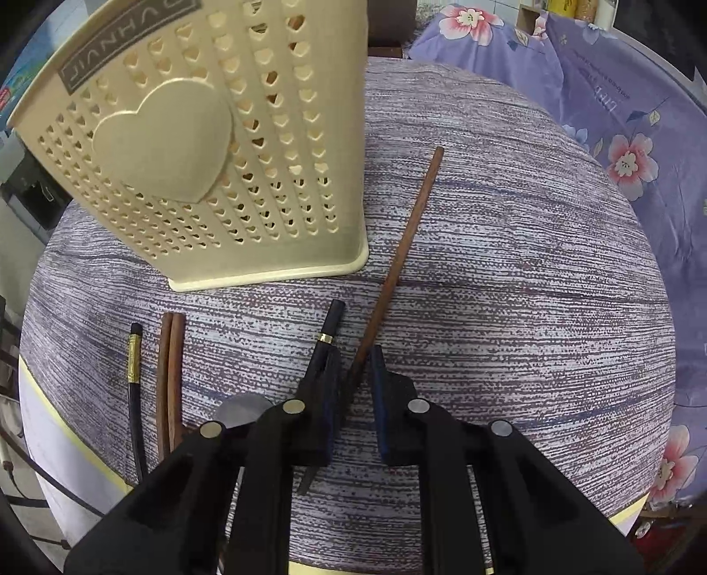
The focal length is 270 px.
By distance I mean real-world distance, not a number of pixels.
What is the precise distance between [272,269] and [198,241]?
0.045 meters

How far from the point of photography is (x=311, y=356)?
4.85 inches

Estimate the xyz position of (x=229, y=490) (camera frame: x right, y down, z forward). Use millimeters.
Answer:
(-35, 57, 53)

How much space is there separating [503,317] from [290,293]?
11.9cm

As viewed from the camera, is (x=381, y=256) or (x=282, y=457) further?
(x=381, y=256)

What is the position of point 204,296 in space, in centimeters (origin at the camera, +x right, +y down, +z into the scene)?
(-9.2, 0.6, 14.9)

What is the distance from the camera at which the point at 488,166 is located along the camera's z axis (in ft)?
0.618

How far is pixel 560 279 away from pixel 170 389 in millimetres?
247

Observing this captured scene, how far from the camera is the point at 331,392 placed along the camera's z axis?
0.087m

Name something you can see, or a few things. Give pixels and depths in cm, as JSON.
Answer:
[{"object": "spoon bowl", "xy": [241, 409], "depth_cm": 11.8}, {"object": "brown chopstick", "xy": [407, 239], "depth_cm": 15.9}, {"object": "basket", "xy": [199, 141], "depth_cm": 6.5}, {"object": "black gold-banded chopstick", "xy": [329, 329], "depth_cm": 13.3}]

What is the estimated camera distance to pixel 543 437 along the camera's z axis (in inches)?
3.98

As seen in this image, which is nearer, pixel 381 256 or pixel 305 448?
pixel 305 448

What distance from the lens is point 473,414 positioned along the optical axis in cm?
11.3

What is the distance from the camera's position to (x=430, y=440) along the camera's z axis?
0.065 metres

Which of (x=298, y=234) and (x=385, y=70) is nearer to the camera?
(x=298, y=234)

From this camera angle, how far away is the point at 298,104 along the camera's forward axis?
6.2 cm

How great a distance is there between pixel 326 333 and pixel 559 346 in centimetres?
13.4

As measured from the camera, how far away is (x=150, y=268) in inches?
6.38
